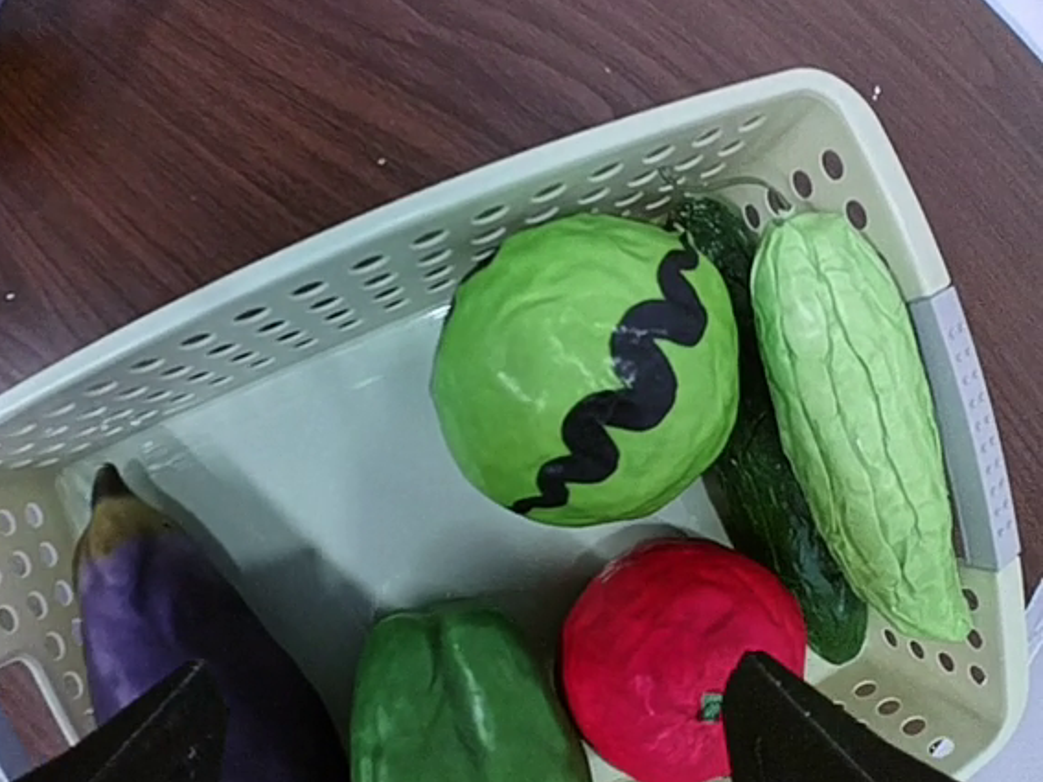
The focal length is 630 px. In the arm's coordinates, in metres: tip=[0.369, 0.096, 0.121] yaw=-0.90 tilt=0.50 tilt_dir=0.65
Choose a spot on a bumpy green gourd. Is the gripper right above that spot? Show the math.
Bumpy green gourd: pixel (848, 385)
Where the gripper would land: (469, 564)
Offset right in the image ≈ 0.088 m
Offset up in the image ≈ 0.051 m
Image right, in the arm's axes = (cos(yaw), sin(yaw)) = (cos(-0.90), sin(-0.90)) = (0.622, -0.783)
Image up, in the arm's axes = (-sin(yaw), cos(yaw)) = (0.783, 0.622)
Move = offset right × image right + offset up × image up = 0.088 × (0.622, -0.783) + 0.051 × (0.783, 0.622) = (0.095, -0.037) m
Target = tip + move = (0.369, 0.096) + (0.095, -0.037) = (0.464, 0.059) m
Length of the move = √(0.095² + (-0.037)²) = 0.102 m
Lined up (within 0.02 m)? 0.102 ≥ 0.02, so no
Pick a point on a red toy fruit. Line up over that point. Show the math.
Red toy fruit: pixel (657, 637)
Where the gripper would land: (469, 564)
Offset right in the image ≈ 0.046 m
Offset up in the image ≈ -0.008 m
Image right, in the arm's axes = (cos(yaw), sin(yaw)) = (cos(-0.90), sin(-0.90)) = (0.622, -0.783)
Image up, in the arm's axes = (-sin(yaw), cos(yaw)) = (0.783, 0.622)
Move = offset right × image right + offset up × image up = 0.046 × (0.622, -0.783) + (-0.008) × (0.783, 0.622) = (0.022, -0.041) m
Target = tip + move = (0.369, 0.096) + (0.022, -0.041) = (0.391, 0.055) m
Length of the move = √(0.022² + (-0.041)²) = 0.047 m
Lined up already (within 0.02 m)? 0.047 ≥ 0.02, so no
